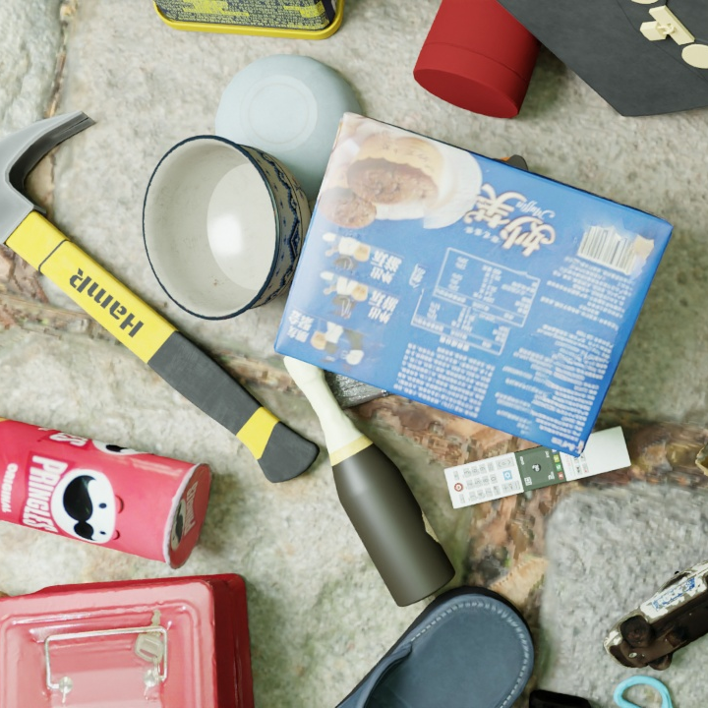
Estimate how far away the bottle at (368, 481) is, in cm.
60.6
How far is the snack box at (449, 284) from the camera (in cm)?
56.7
